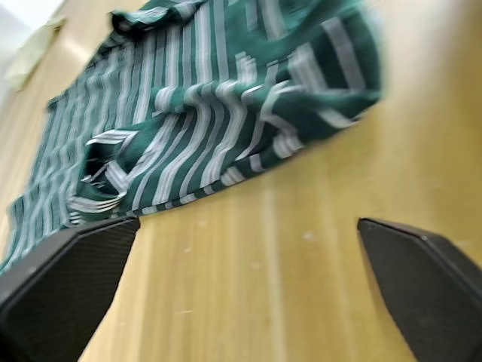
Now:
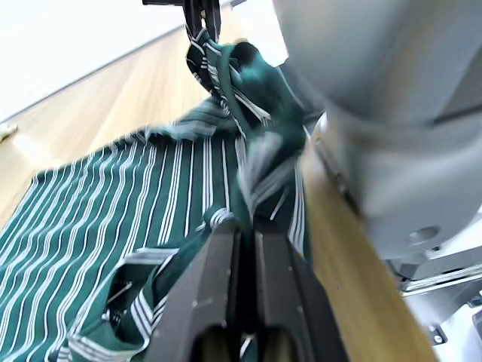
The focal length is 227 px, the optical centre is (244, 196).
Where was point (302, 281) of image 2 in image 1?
on the gripper
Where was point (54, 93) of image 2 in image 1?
out of view
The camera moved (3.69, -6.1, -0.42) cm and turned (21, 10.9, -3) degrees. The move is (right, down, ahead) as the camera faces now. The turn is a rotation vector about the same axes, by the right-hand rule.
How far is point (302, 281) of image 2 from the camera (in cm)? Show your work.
Match in image 1: it moves with the camera, so can't triangulate
Depth ≈ 6.2 cm
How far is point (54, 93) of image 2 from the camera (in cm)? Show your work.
Match in image 1: out of view, so can't triangulate
Depth ≈ 71.2 cm
